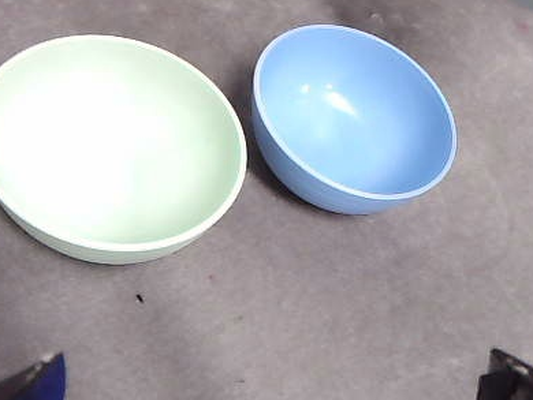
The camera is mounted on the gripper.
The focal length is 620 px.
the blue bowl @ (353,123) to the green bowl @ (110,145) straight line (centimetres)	17.4
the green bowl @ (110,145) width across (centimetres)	13.7
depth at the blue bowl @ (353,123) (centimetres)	45.0
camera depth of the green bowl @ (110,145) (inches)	15.0
